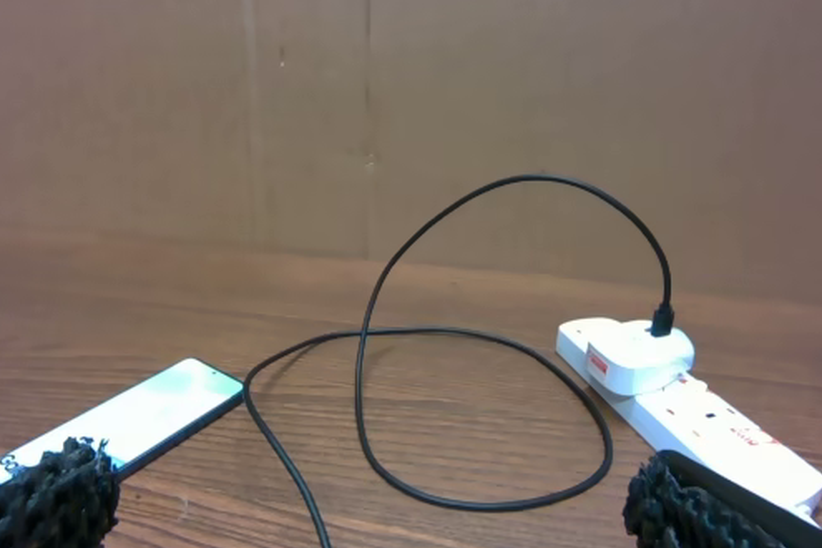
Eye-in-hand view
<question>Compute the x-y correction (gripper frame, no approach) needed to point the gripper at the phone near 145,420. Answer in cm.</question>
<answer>Go 17 centimeters to the left and 18 centimeters down.</answer>
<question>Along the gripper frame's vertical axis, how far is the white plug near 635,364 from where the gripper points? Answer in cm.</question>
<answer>Move the gripper 13 centimeters down.</answer>
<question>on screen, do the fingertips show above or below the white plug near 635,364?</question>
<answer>The fingertips appear below the white plug near 635,364 in the image.</answer>
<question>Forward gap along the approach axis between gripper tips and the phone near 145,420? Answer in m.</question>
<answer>0.23 meters forward.</answer>
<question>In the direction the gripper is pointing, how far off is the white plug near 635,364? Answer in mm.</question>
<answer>Close to 238 millimeters.</answer>
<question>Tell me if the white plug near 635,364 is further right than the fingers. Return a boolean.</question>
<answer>True</answer>
